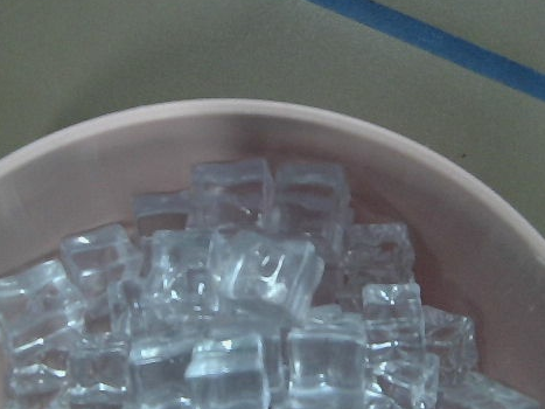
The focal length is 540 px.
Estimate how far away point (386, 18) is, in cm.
21.9
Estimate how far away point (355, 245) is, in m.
0.169
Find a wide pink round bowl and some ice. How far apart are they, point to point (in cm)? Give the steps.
Wide pink round bowl: at (484, 264), depth ≈ 15.0 cm
Ice: at (232, 192), depth ≈ 16.2 cm
Gap in the image plane ≈ 7.3 cm
Depth gap = 16.2 − 15.0 = 1.2 cm
Straight-line distance = √(gap in the image plane² + depth gap²) = √(7.3² + 1.2²) = 7.4 cm
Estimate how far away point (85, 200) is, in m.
0.163
